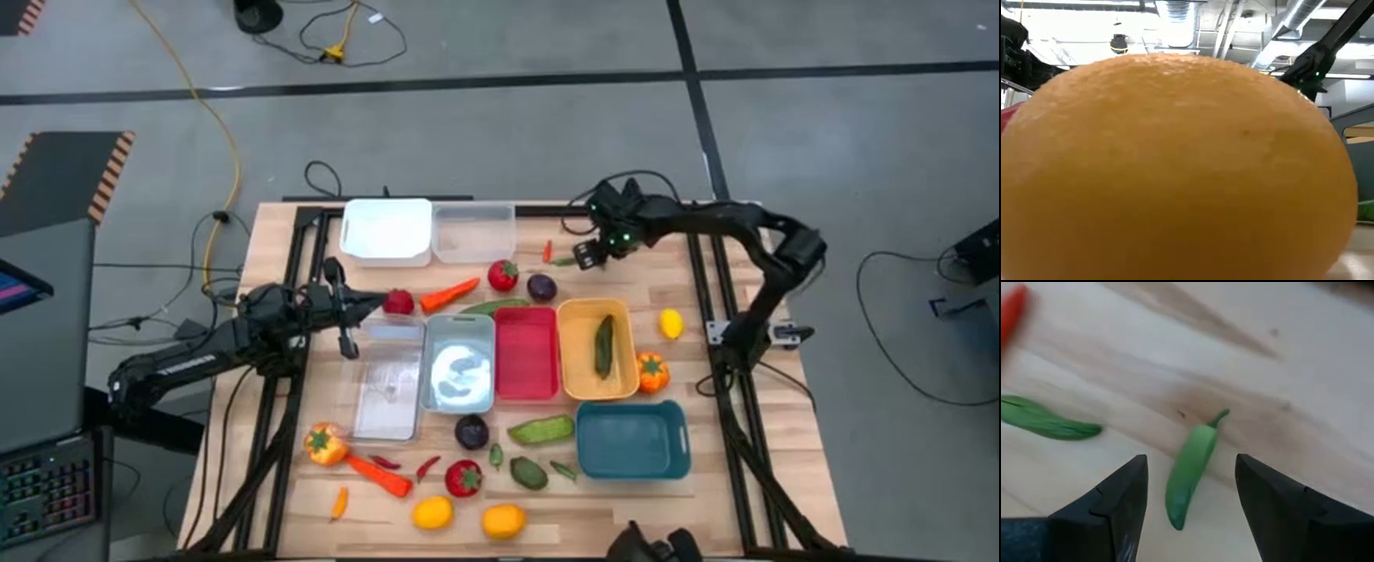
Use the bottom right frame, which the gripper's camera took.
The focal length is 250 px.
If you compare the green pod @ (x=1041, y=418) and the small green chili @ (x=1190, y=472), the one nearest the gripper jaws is the small green chili.
